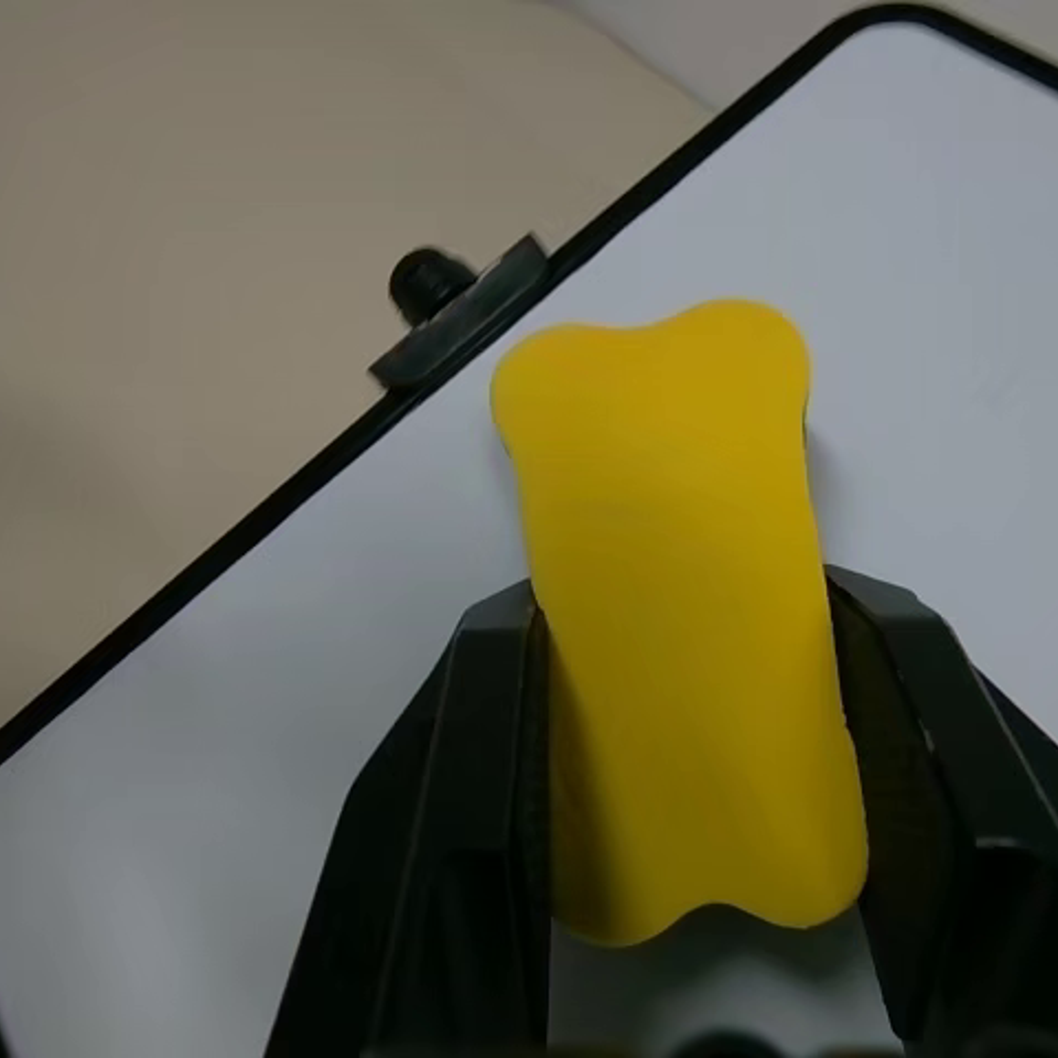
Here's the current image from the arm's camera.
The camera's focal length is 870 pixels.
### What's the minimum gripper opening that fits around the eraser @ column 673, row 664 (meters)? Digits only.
0.028

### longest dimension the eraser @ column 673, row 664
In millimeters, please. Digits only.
62

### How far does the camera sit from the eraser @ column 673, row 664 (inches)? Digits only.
3.4

